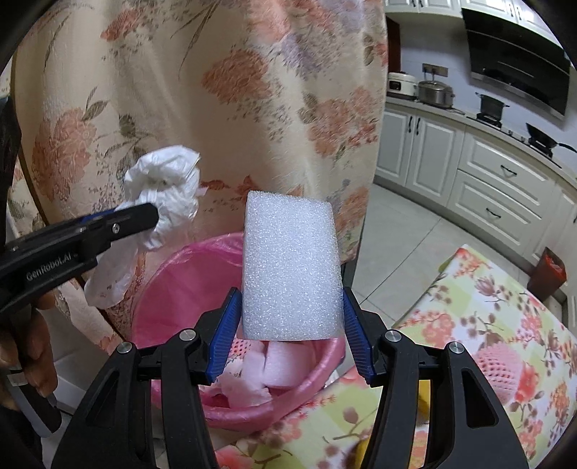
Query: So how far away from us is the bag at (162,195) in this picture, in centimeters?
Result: 13.9 cm
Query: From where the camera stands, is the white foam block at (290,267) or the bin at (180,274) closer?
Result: The white foam block
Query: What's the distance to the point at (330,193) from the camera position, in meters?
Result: 0.435 m
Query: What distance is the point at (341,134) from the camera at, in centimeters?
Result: 37.6 cm
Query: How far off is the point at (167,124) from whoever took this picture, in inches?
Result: 8.3 in
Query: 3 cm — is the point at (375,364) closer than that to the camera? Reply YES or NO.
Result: NO
